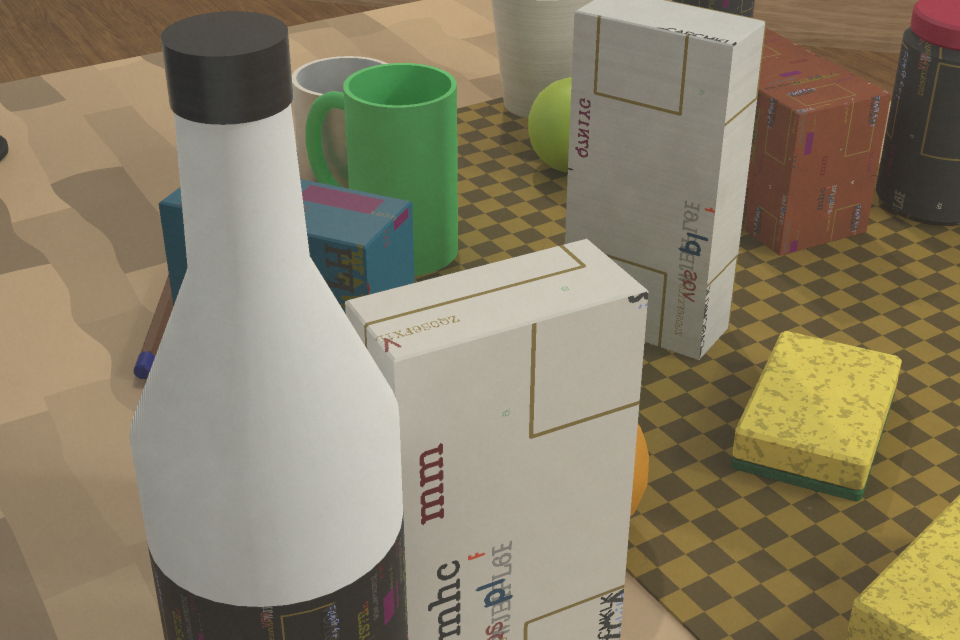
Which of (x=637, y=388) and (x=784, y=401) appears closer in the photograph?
(x=637, y=388)

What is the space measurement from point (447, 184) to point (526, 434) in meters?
0.362

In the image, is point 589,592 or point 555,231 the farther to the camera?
point 555,231

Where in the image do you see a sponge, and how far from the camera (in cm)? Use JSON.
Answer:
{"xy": [817, 415], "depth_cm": 64.8}

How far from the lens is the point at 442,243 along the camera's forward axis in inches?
31.68

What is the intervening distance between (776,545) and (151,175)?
0.522 metres

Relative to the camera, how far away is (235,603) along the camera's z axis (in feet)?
1.208

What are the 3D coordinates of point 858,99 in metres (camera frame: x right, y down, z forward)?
(0.224, -0.131, 0.791)

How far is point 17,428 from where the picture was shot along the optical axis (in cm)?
68.2

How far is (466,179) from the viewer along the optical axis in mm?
914

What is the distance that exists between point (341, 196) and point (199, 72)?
213 mm

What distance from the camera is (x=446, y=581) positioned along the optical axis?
18.32 inches

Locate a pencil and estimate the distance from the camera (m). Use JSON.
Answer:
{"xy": [154, 333], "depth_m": 0.740}

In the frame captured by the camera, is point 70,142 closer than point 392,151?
No

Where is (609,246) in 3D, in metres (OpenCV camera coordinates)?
(0.071, -0.040, 0.727)

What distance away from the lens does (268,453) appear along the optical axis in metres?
0.347

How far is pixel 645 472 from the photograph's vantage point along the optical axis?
0.586 meters

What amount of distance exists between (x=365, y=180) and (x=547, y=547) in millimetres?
351

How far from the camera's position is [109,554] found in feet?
1.979
